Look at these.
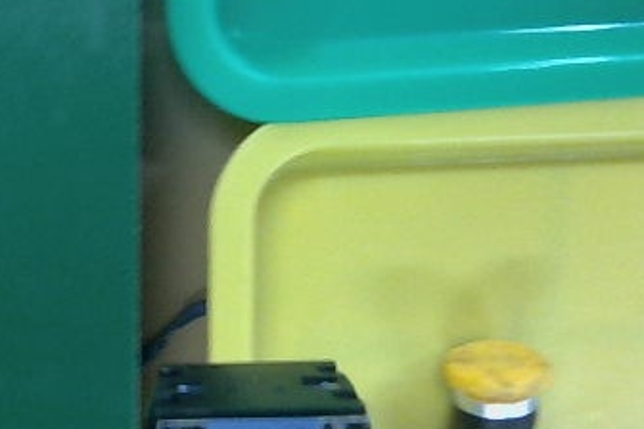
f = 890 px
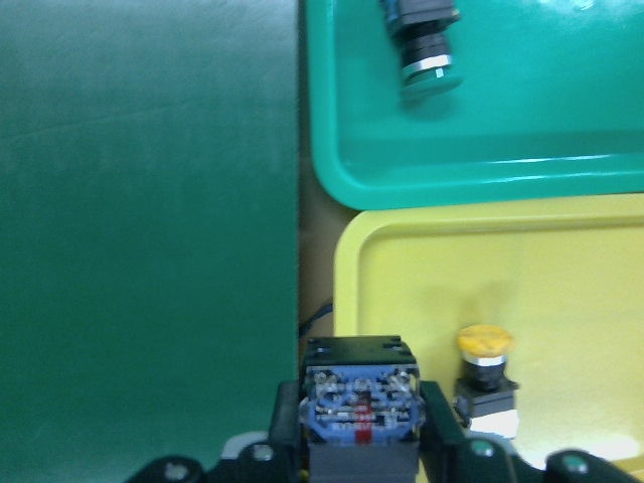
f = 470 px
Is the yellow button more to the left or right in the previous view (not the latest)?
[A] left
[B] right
[B]
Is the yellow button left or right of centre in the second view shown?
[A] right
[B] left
[A]
